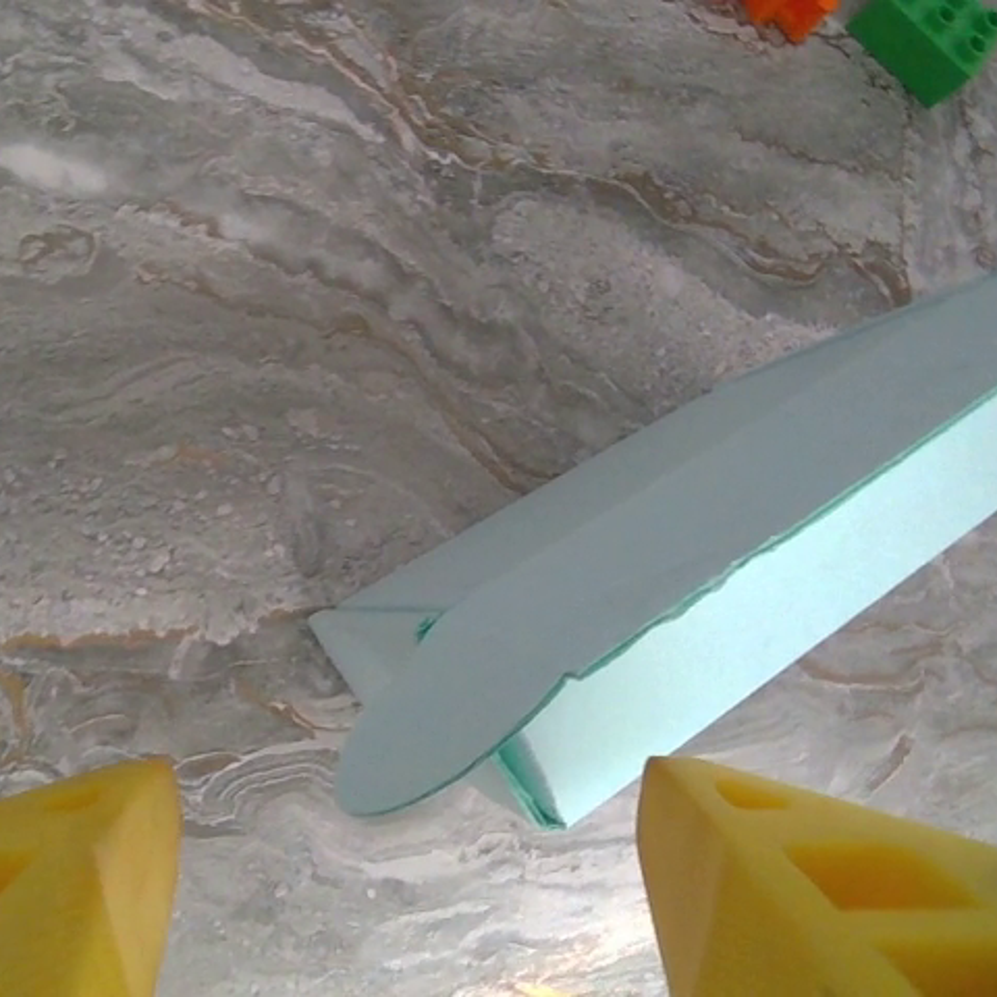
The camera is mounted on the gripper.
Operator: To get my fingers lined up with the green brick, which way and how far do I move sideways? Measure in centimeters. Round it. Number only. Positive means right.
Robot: +20
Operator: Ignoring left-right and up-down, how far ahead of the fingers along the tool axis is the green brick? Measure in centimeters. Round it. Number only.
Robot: 28
